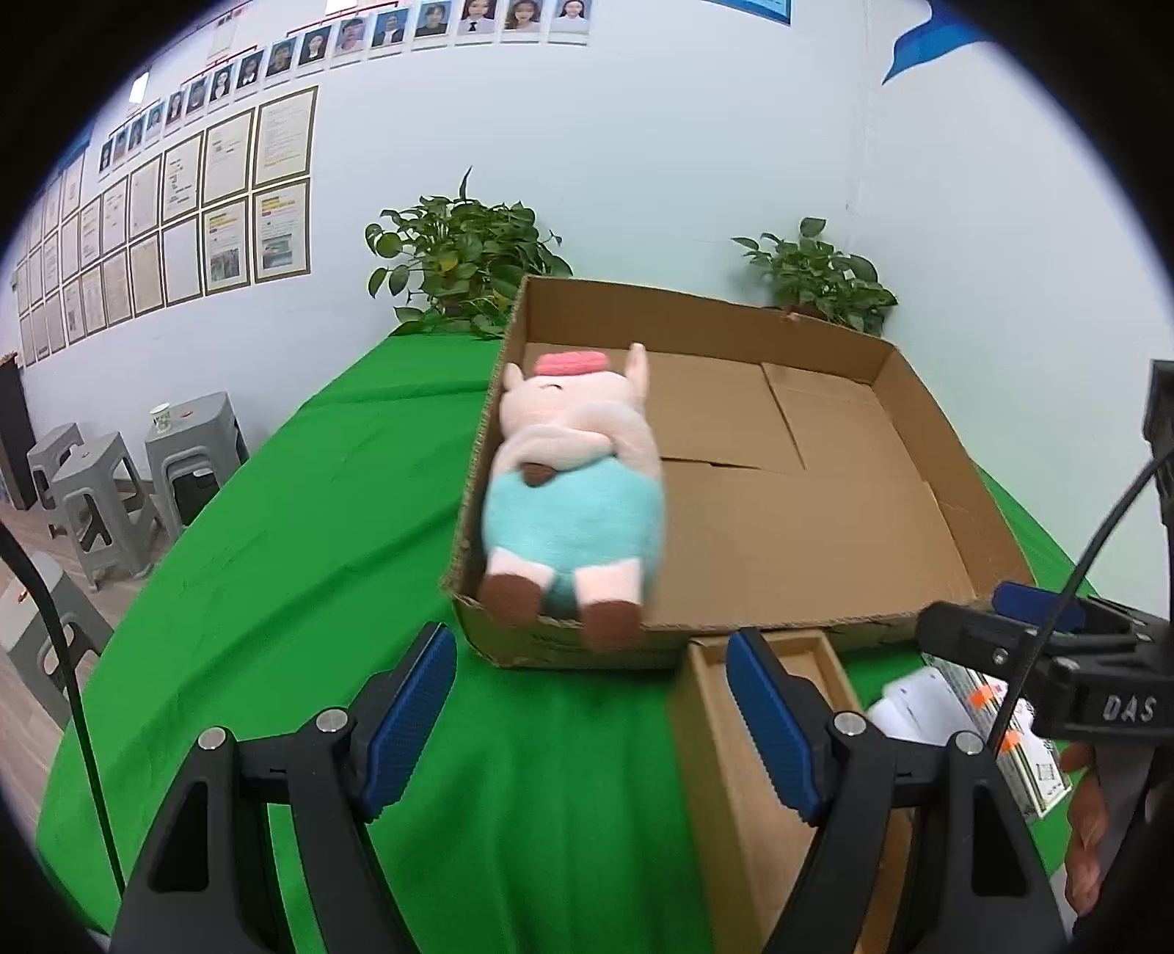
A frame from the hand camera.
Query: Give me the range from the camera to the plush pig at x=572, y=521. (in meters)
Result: 0.204 m
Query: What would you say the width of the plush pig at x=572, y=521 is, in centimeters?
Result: 8.7 cm
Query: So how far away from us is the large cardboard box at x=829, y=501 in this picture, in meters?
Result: 0.357 m
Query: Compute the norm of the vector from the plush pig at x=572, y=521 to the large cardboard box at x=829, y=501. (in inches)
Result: 10.4 in
